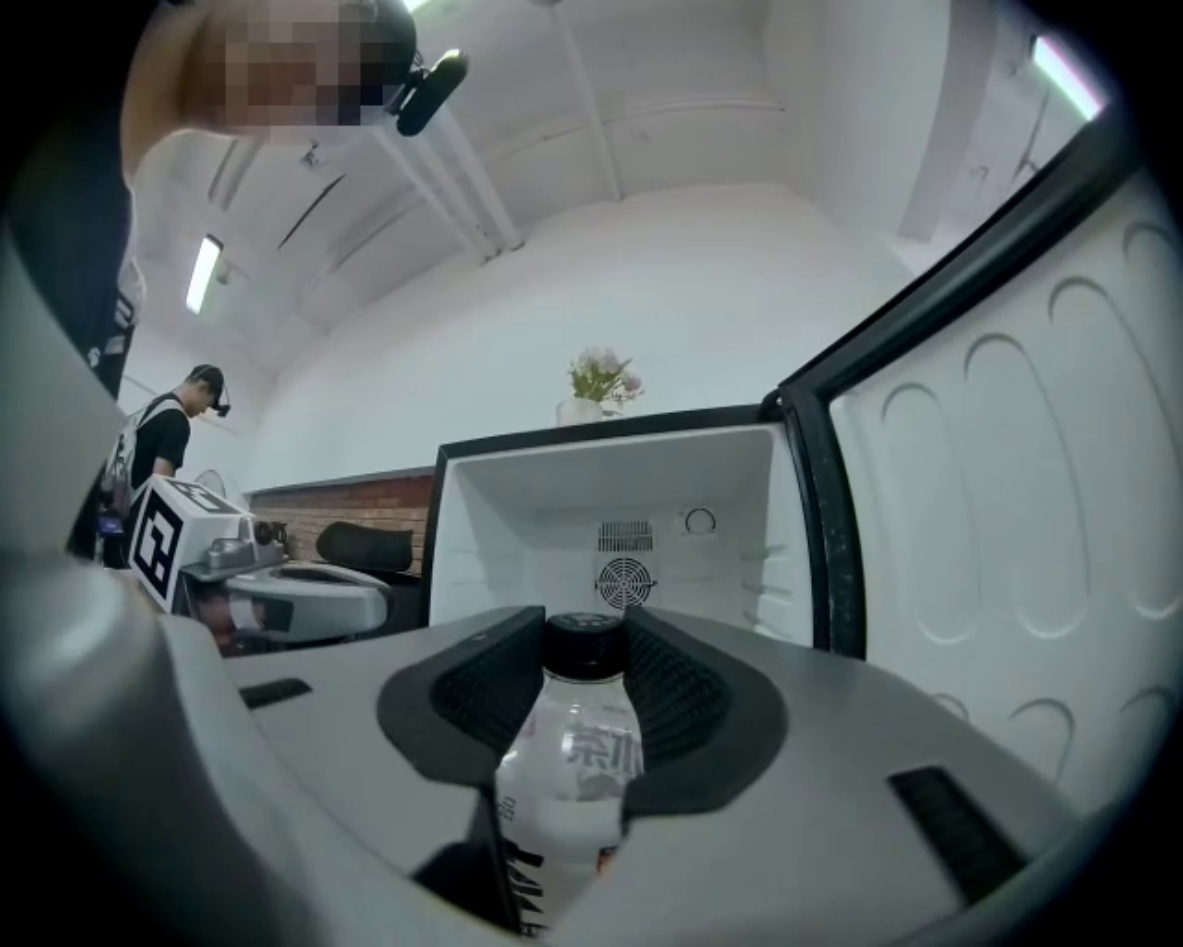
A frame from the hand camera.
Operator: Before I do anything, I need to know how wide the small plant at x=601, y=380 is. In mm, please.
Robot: 133 mm.
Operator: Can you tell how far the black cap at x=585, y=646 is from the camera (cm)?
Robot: 9.4 cm.
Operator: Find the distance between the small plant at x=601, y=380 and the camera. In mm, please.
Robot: 547 mm.
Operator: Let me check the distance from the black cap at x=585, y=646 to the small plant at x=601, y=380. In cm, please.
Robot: 51.7 cm.
